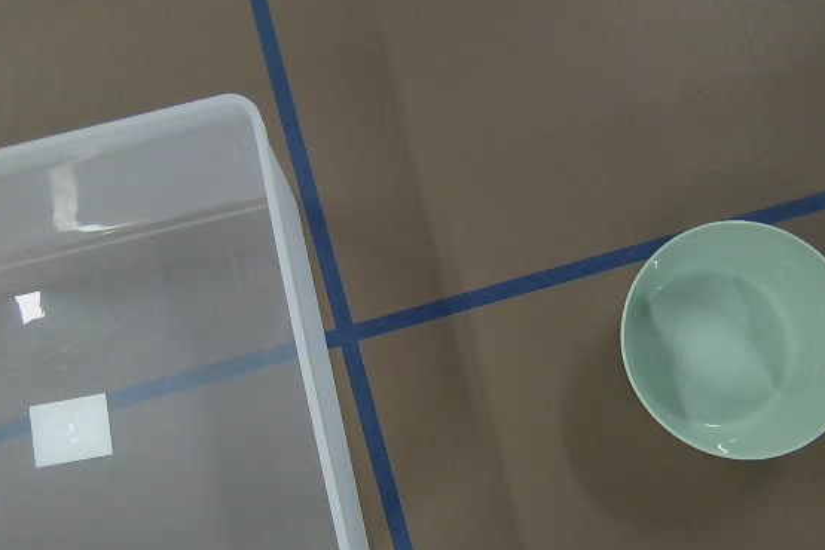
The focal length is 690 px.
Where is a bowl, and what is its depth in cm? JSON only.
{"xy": [741, 326], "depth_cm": 38.2}
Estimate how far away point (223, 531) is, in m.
0.38
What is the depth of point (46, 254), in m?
0.40
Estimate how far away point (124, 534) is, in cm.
38.1
